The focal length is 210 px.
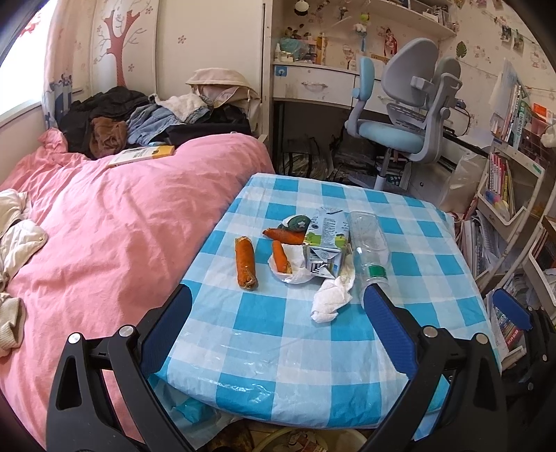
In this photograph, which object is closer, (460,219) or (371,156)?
(460,219)

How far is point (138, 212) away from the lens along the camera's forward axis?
309mm

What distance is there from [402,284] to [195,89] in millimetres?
1095

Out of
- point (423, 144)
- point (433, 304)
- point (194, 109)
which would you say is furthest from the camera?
point (194, 109)

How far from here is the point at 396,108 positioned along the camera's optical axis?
631 millimetres

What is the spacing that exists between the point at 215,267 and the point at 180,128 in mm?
610

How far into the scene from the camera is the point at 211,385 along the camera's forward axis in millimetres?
162

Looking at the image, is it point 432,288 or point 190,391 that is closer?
point 190,391

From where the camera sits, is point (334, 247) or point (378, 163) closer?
point (334, 247)

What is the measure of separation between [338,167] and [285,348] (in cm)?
133.2

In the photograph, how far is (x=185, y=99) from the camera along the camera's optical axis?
2.402 feet

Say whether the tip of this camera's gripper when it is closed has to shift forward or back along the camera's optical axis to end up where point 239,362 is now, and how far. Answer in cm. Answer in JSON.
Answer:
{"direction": "forward", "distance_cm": 5.8}

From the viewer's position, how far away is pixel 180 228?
32.3cm

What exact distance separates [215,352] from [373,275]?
204mm

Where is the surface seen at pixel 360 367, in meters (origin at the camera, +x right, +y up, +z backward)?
(0.092, -0.154, -0.183)

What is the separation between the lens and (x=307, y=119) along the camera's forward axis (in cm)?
146.9

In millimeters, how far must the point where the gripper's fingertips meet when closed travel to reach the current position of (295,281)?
147

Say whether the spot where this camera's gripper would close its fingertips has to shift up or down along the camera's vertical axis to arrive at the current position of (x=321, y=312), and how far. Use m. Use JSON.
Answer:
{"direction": "down", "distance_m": 0.063}

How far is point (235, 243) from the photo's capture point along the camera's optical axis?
31.7 cm

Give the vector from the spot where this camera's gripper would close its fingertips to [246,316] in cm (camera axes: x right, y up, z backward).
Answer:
(-3.6, -7.2, -10.5)

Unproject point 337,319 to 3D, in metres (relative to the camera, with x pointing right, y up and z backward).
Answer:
(0.074, -0.114, -0.238)

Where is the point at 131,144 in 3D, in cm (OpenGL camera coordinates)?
(-62.8, 35.4, -72.3)

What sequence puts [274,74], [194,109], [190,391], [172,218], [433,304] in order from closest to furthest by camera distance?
[190,391] → [433,304] → [172,218] → [194,109] → [274,74]

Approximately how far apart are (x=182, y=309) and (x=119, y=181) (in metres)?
0.48

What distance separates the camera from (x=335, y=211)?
1.114 ft

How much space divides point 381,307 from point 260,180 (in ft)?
1.49

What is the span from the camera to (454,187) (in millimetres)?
682
